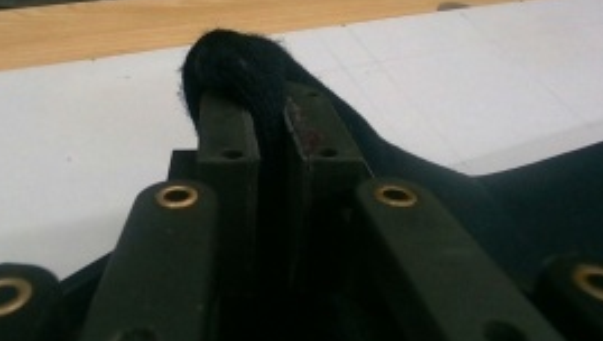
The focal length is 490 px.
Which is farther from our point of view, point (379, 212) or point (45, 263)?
point (45, 263)

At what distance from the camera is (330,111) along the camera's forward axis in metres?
0.108

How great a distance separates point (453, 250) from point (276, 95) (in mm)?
54

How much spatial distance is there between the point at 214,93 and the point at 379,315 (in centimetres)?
5.9

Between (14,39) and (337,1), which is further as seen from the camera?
(337,1)

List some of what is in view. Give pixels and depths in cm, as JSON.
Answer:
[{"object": "fabric", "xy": [240, 77], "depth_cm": 10.5}]

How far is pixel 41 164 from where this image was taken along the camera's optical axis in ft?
0.813

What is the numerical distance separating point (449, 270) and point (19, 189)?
9.29 inches

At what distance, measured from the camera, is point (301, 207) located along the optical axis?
90 millimetres

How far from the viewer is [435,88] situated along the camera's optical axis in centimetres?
37.1

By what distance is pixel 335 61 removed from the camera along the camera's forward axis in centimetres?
36.5

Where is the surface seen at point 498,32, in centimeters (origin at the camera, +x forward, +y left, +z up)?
(44.4, -16.9, 12.0)

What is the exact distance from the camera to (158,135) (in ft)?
0.919

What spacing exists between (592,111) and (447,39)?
119mm

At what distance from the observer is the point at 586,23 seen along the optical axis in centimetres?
48.7

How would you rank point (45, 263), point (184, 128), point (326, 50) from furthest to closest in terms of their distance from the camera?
point (326, 50), point (184, 128), point (45, 263)

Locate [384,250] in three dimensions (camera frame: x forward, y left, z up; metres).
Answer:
(0.070, -0.011, -0.011)

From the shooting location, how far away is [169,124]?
289mm
